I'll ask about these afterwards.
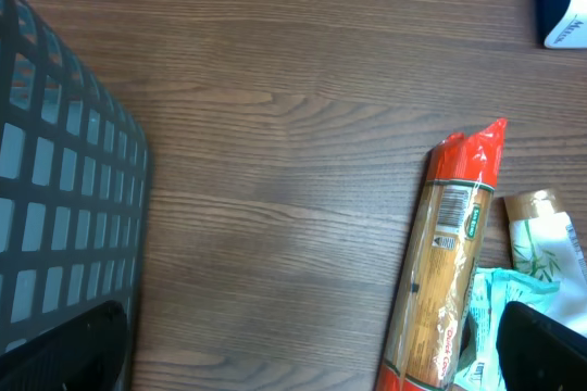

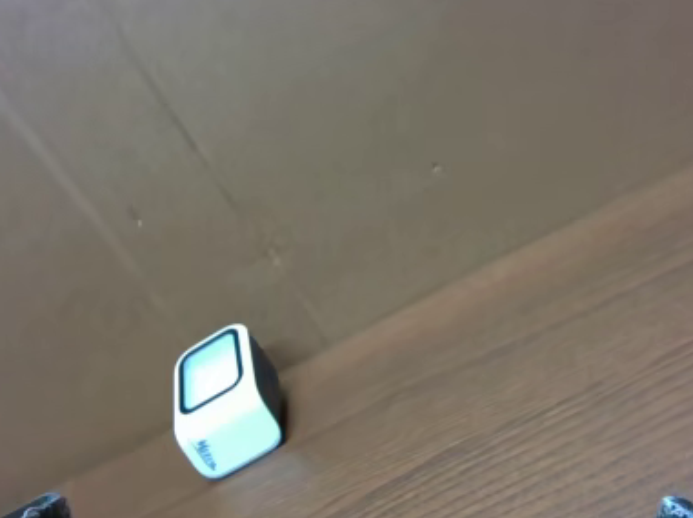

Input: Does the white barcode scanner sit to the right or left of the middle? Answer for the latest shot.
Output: left
